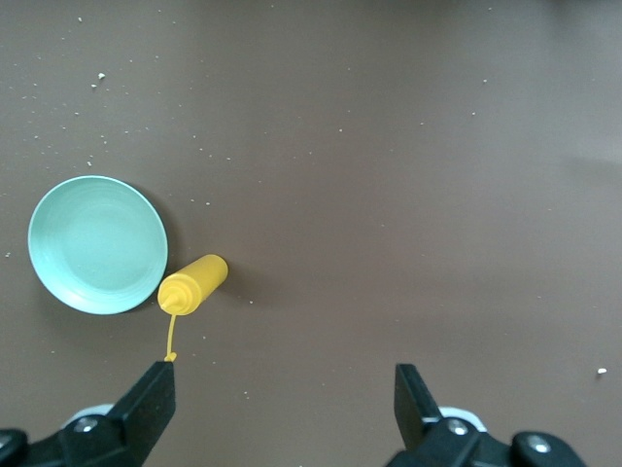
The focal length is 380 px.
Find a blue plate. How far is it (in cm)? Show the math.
Pixel: (98, 248)
Opposite edges: (28, 245), (166, 245)
Size in the image = 166 − 28 = 138 px
Actual size ≈ 19.6 cm
Depth = focal length × actual size ÷ size in the image = 380 × 19.6 ÷ 138 = 54.0 cm
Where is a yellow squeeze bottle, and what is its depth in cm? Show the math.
Pixel: (187, 287)
Opposite edges: (159, 287), (195, 310)
Size in the image = √((195 − 159)² + (310 − 287)²) = 43 px
Actual size ≈ 4.5 cm
Depth = focal length × actual size ÷ size in the image = 380 × 4.5 ÷ 43 = 39.8 cm
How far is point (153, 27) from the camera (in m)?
0.51
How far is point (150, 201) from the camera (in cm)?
54.3
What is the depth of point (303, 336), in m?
0.57
